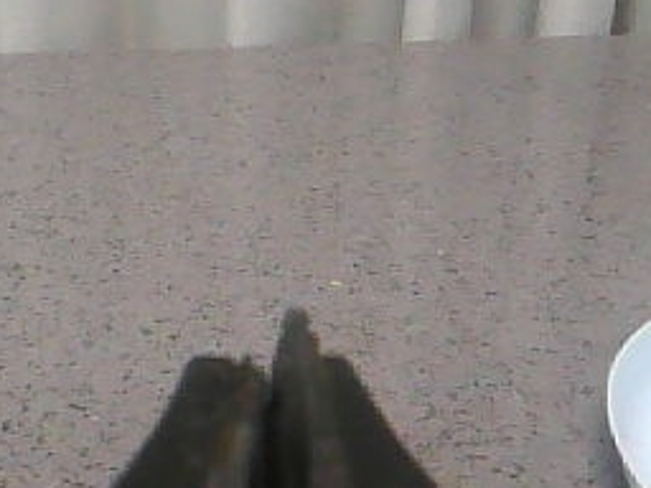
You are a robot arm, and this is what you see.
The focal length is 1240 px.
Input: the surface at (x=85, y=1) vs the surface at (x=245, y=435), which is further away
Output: The surface at (x=85, y=1).
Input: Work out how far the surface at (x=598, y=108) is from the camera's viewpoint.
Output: 0.665 meters.
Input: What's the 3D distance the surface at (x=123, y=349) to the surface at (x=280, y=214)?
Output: 0.121 meters.
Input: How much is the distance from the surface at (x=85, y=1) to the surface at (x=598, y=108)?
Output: 0.297 meters.
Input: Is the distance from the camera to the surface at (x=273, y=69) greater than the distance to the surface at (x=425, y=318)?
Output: Yes.
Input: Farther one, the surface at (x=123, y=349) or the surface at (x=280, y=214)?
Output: The surface at (x=280, y=214).
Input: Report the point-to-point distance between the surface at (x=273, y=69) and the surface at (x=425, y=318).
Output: 0.273 meters.
